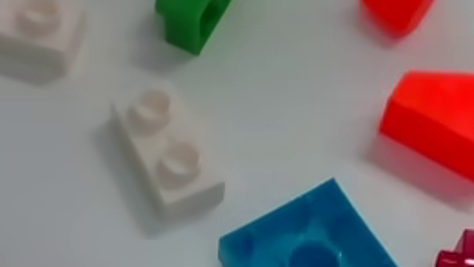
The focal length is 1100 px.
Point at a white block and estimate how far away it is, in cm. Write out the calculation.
Pixel: (175, 160)
Edges: (141, 91), (197, 210)
Apparent size = √((197 - 141)² + (210 - 91)²) = 132 px
Actual size ≈ 3.1 cm
Distance = focal length · actual size / apparent size = 1100 · 3.1 / 132 = 25.8 cm
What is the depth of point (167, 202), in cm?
25.1
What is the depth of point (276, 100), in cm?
27.9
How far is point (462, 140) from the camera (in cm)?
26.5
